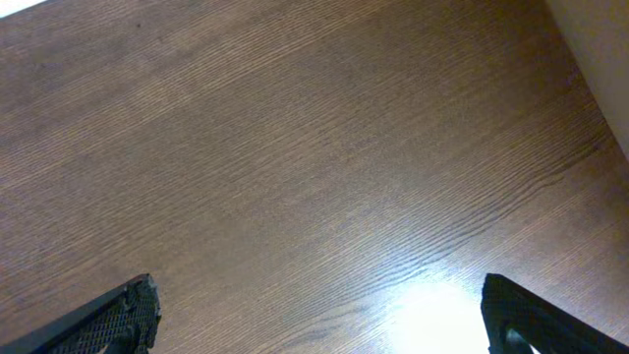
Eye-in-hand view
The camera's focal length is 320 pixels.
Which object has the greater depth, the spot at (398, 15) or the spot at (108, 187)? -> the spot at (398, 15)
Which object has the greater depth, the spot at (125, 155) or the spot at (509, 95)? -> the spot at (509, 95)
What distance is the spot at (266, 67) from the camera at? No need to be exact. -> 327 millimetres
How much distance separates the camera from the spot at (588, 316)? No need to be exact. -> 363 millimetres
